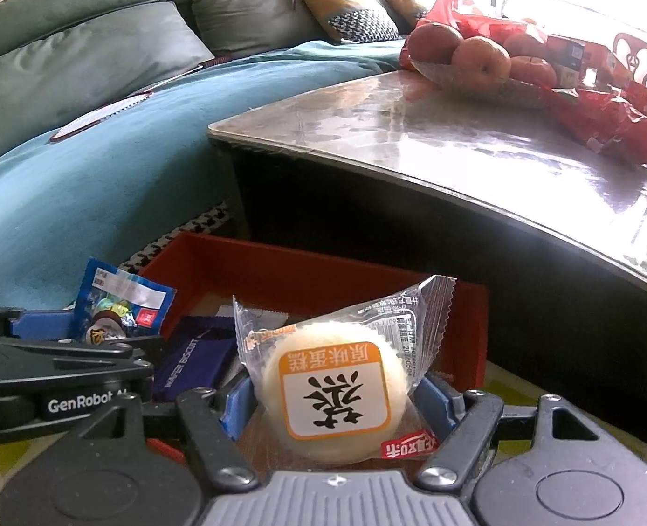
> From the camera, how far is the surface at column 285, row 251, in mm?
275 mm
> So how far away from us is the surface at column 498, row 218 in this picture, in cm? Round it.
18 cm
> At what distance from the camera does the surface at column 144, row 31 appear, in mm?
653 mm
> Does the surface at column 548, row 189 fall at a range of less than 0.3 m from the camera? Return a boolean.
true
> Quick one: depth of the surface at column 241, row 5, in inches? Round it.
33 in
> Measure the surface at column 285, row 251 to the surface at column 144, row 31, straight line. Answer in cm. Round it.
82 cm
